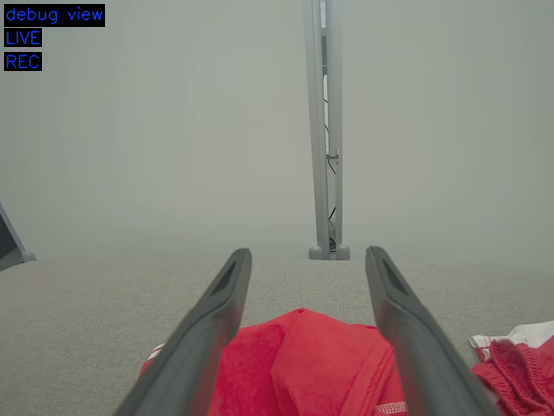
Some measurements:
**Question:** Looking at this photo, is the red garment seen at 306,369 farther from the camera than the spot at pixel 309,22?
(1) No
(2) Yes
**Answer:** 1

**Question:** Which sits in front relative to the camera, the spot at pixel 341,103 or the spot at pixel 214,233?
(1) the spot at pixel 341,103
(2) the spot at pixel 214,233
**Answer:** 1

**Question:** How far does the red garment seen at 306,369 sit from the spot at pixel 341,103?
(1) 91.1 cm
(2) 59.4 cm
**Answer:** 2

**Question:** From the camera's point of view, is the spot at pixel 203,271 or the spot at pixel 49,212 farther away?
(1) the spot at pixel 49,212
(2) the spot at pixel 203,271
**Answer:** 1

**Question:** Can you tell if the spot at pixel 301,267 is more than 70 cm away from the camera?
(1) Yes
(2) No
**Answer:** 2

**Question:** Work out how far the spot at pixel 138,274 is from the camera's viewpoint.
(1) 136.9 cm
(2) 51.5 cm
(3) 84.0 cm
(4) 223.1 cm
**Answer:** 2

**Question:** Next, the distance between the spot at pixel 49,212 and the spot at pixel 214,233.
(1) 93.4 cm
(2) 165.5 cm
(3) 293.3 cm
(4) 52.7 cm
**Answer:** 4

